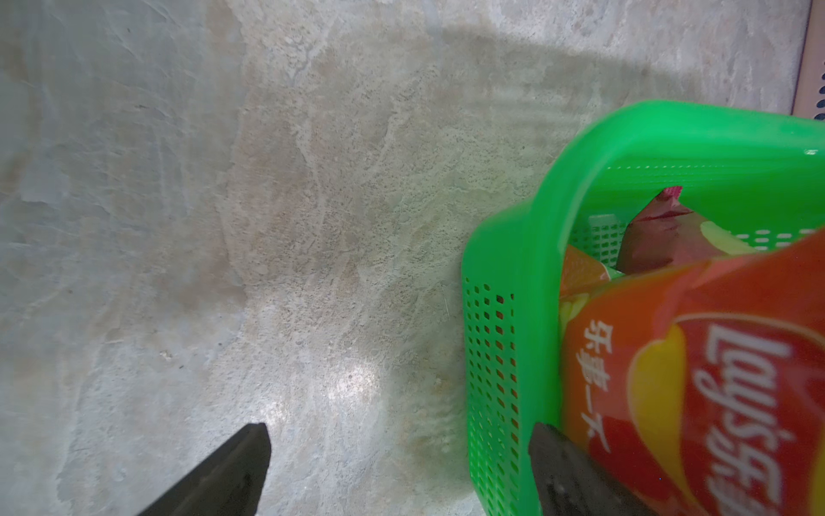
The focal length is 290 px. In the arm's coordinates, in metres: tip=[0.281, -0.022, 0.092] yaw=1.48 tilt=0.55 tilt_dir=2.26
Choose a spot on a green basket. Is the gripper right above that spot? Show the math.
Green basket: at (737, 181)
Where the gripper would land: (345, 350)
Gap right in the picture ≈ 0.238 m
Gap up in the picture ≈ 0.093 m
Picture right, in the arm's axes = (cos(yaw), sin(yaw)) = (cos(1.48), sin(1.48)) = (0.091, 0.996)
Picture up, in the arm's axes = (-sin(yaw), cos(yaw)) = (-0.996, 0.091)
Move = gap right * picture right + gap up * picture up = 0.238 * (0.091, 0.996) + 0.093 * (-0.996, 0.091) = (-0.071, 0.246) m
Goal = tip + move = (0.281, -0.022) + (-0.071, 0.246) = (0.210, 0.224) m
Length of the move = sqrt((-0.071)^2 + 0.246^2) = 0.256 m
Lined up (within 0.02 m)? 0.256 >= 0.02, so no
